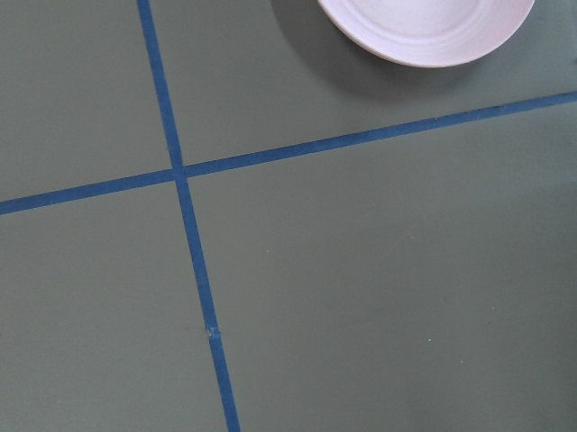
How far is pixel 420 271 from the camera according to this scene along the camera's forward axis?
38.1 centimetres

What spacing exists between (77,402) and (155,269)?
4.79 inches

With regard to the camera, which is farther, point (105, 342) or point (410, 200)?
point (410, 200)

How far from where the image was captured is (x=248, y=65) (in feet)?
1.178

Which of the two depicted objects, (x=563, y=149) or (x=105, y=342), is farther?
(x=563, y=149)

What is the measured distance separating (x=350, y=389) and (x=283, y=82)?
275 millimetres

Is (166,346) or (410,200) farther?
(410,200)

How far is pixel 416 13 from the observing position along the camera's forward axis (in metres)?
0.375

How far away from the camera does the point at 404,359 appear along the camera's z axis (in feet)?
1.237

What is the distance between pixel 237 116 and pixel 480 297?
0.905ft

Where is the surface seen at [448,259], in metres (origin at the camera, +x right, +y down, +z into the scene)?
(0.146, 0.038, 0.385)

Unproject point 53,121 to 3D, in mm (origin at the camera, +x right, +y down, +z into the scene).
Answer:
(-188, -77, 335)

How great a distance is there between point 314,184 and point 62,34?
239 millimetres

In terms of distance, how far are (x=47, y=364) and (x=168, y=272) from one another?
118mm

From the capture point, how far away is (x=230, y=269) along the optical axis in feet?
1.165

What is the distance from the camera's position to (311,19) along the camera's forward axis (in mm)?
368

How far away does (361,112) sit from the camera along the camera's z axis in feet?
1.226

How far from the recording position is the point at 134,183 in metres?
0.344

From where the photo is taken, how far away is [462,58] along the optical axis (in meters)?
0.353

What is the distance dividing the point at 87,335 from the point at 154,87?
209 millimetres

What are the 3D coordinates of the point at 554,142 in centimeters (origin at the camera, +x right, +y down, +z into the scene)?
(25.6, -7.3, 40.3)
